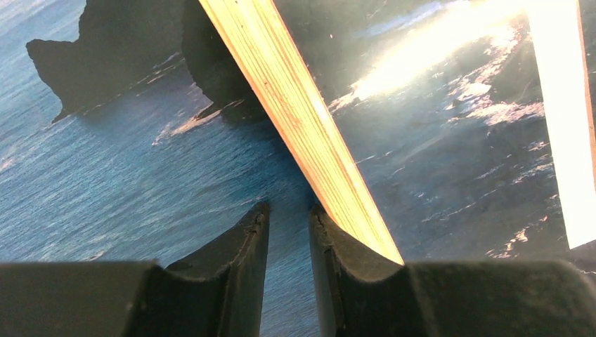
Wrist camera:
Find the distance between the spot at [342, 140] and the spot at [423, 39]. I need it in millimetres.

51

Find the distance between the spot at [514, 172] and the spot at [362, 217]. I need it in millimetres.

82

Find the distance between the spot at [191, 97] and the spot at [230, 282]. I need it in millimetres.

86

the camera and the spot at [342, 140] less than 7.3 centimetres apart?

no

